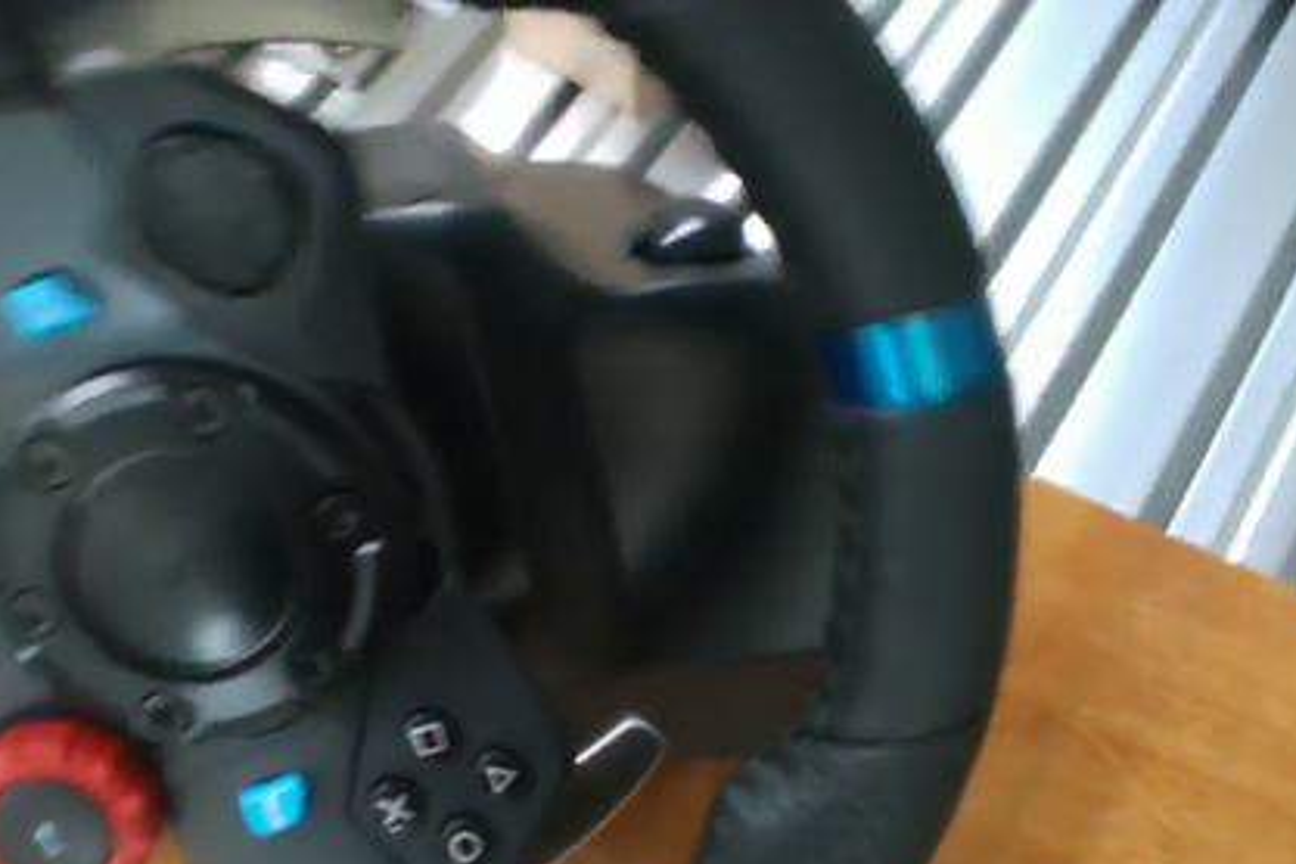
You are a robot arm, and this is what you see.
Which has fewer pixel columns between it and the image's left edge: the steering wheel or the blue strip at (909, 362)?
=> the steering wheel
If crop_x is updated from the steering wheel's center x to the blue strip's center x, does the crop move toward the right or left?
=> right
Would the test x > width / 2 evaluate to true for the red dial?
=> no
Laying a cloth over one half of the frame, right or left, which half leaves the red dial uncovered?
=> right
